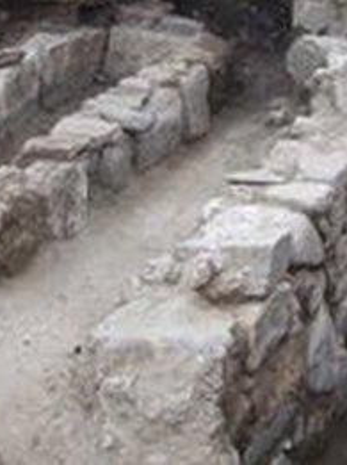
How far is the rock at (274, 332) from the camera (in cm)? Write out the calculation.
Opposite edges: (290, 288), (247, 370)
Real size ≈ 37.8 cm
Apparent size = √((290 − 247)² + (370 − 288)²) = 93 px
Focal length ≈ 1250 px
Depth = focal length × real size / apparent size = 1250 × 37.8 / 93 = 508.1 cm
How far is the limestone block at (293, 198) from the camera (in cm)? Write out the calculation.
Opposite edges: (261, 193), (332, 200)
Real size ≈ 32.9 cm
Apparent size = √((332 − 261)² + (200 − 193)²) = 71 px
Depth = focal length × real size / apparent size = 1250 × 32.9 / 71 = 579.2 cm
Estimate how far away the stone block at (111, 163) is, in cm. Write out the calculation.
Opposite edges: (117, 130), (117, 190)
Real size ≈ 31.3 cm
Apparent size = 190 − 130 = 60 px
Depth = focal length × real size / apparent size = 1250 × 31.3 / 60 = 652.1 cm
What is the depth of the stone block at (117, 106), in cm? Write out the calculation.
Opposite edges: (83, 108), (148, 112)
Real size ≈ 35.1 cm
Apparent size = √((148 − 83)² + (112 − 108)²) = 65 px
Depth = focal length × real size / apparent size = 1250 × 35.1 / 65 = 675.0 cm
